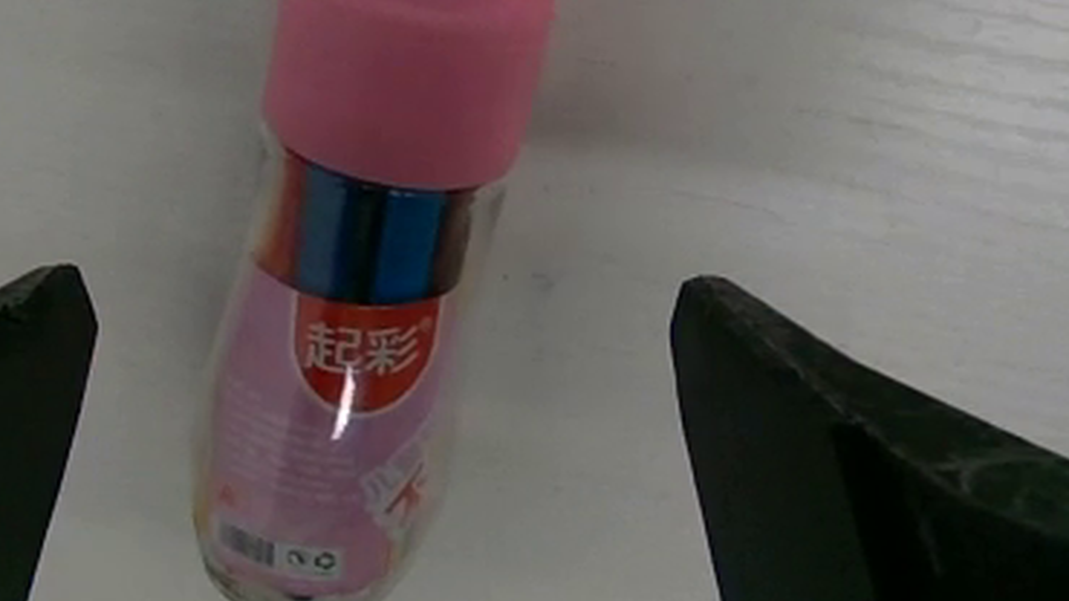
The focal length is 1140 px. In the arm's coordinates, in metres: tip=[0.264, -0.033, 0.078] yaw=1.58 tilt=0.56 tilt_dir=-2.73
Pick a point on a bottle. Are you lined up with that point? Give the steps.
Bottle: at (368, 229)
Going straight down, the gripper lands at: (428, 214)
Gap right in the picture ≈ -0.009 m
Gap up in the picture ≈ -0.003 m
Picture right, in the arm's axes = (cos(yaw), sin(yaw)) = (cos(1.58), sin(1.58)) = (-0.009, 1.000)
Picture up, in the arm's axes = (-sin(yaw), cos(yaw)) = (-1.000, -0.009)
Move = gap right × picture right + gap up × picture up = -0.009 × (-0.009, 1.000) + (-0.003) × (-1.000, -0.009) = (0.003, -0.009) m
New position = tip + move = (0.264, -0.033) + (0.003, -0.009) = (0.267, -0.042) m
Distance to move = √(0.003² + (-0.009)²) = 0.009 m
Lined up (within 0.02 m)? 0.009 < 0.02, so yes
